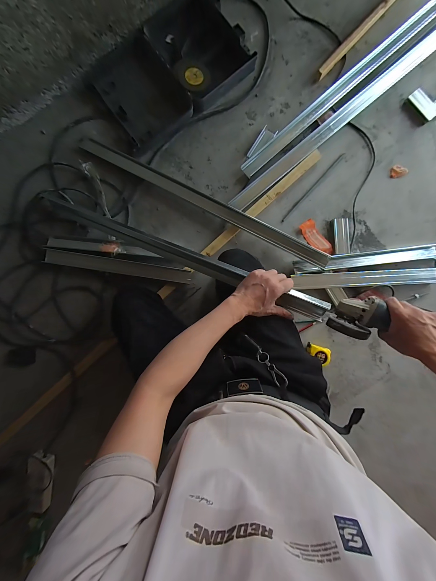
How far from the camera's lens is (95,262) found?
27.94 inches

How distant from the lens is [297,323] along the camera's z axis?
0.723 m

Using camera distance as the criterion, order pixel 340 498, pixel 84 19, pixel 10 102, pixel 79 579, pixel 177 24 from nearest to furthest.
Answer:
pixel 79 579, pixel 340 498, pixel 84 19, pixel 10 102, pixel 177 24

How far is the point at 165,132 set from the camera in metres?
0.738

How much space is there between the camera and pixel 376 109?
704 millimetres

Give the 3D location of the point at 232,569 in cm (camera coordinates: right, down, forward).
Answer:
(1.2, 23.0, 17.4)

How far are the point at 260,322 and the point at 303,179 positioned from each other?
0.537 m

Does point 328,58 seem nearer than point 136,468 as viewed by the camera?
No

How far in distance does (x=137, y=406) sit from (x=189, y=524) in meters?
0.157

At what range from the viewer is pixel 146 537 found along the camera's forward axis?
20.3 cm

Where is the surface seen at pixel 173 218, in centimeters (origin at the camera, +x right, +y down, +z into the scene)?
(-15.7, -25.4, 74.2)

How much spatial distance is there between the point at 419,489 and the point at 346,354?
50.0 cm

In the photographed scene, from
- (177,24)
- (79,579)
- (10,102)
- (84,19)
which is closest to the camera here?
(79,579)

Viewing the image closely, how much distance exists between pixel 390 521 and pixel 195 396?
0.302 metres

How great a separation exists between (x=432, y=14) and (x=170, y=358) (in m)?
1.337

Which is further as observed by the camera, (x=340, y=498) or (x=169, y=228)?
(x=169, y=228)

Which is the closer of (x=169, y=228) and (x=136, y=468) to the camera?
(x=136, y=468)

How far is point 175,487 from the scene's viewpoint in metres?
0.228

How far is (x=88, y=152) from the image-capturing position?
2.393ft

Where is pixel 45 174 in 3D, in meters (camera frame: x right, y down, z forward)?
(-0.638, -0.430, 0.780)

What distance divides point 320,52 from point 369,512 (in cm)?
115.2

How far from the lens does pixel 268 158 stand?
0.725 metres

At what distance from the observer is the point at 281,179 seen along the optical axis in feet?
2.340
